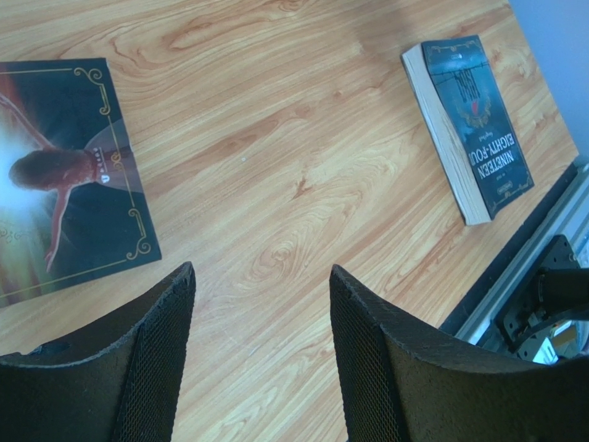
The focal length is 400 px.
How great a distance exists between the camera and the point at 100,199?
0.844 feet

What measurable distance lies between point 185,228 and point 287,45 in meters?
0.204

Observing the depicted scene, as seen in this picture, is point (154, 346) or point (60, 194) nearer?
point (154, 346)

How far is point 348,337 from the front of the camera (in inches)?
4.55

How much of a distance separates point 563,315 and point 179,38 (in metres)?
0.519

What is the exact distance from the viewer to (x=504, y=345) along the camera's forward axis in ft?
1.586

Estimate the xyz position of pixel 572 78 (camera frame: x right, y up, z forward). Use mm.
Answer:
(423, 218, 642)

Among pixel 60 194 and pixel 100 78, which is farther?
pixel 100 78

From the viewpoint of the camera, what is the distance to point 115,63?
288 mm

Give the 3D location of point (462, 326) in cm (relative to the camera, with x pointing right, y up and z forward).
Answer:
(18.7, -11.8, 46.0)

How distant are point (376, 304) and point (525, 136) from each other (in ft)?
1.926

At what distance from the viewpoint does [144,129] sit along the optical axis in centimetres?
29.1

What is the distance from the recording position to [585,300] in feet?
1.547

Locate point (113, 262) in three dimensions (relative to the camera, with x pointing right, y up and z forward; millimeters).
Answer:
(-121, -28, 257)

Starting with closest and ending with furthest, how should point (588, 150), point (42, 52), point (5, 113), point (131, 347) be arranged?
point (131, 347)
point (5, 113)
point (42, 52)
point (588, 150)

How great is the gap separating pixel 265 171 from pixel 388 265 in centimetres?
15.9

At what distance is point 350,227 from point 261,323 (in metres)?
0.128

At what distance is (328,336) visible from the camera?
1.157ft

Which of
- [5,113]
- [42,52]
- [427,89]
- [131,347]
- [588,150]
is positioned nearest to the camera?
[131,347]

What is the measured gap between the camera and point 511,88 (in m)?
0.588

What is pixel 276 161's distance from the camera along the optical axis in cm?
35.2

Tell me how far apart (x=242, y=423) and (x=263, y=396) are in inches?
0.99

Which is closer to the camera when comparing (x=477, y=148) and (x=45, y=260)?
(x=45, y=260)
